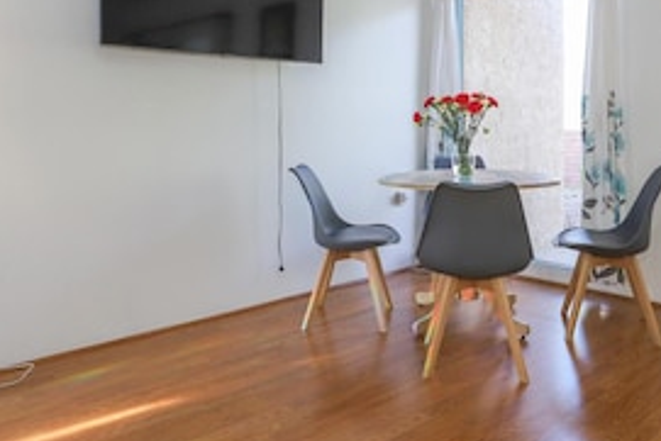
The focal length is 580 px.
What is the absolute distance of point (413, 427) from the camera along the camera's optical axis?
2082mm

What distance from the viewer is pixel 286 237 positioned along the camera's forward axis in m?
3.56

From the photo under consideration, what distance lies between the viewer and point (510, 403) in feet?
7.26

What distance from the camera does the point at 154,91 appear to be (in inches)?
116

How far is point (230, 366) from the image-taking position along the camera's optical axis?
2694 mm

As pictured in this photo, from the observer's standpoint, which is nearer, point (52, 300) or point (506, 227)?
point (506, 227)

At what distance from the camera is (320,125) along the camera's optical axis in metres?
3.61

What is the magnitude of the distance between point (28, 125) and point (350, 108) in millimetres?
1836

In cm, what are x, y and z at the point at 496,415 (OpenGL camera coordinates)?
(60, -67, -213)

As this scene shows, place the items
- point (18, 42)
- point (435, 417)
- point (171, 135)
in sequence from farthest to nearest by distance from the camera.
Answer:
point (171, 135)
point (18, 42)
point (435, 417)

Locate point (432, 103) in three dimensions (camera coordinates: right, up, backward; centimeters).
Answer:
(56, 64, -301)

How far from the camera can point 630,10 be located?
122 inches

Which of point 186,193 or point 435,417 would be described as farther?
point 186,193

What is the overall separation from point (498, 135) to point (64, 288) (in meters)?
2.80

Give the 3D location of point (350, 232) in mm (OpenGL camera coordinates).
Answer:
(120, -39, -3076)

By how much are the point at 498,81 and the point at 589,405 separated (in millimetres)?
2452

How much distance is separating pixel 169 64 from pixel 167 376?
4.83 ft

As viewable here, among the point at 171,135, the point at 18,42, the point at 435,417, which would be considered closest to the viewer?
the point at 435,417

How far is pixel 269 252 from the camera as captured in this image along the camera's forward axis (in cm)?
349

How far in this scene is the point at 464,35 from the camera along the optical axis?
4074mm

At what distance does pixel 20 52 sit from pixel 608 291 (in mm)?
3338

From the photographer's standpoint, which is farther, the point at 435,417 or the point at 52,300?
the point at 52,300

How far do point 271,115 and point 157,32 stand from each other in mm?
816
